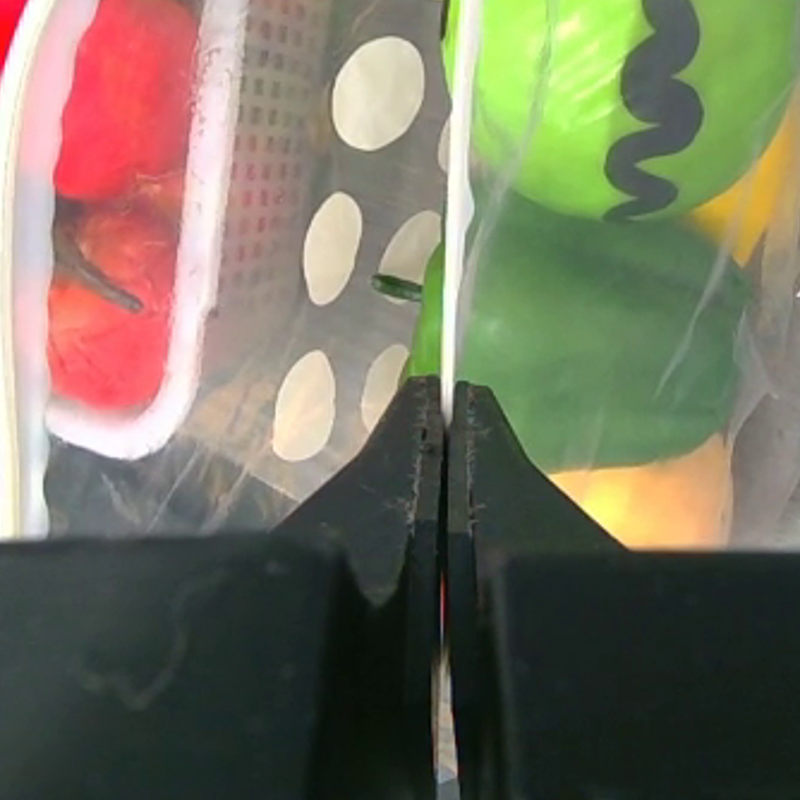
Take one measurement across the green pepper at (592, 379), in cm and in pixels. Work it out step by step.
Real span: about 6.1 cm
Edges: (579, 468), (618, 222)
Span in pixels = sqrt((618 - 579)^2 + (468 - 222)^2) = 249 px
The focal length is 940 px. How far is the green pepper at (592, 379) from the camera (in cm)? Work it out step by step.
Depth = focal length * real span / span in pixels = 940 * 6.1 / 249 = 23.0 cm
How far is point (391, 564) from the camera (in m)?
0.075
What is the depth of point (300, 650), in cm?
3.6
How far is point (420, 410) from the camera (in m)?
0.125
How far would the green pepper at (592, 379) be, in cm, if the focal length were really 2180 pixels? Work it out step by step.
Depth = focal length * real span / span in pixels = 2180 * 6.1 / 249 = 53.4 cm
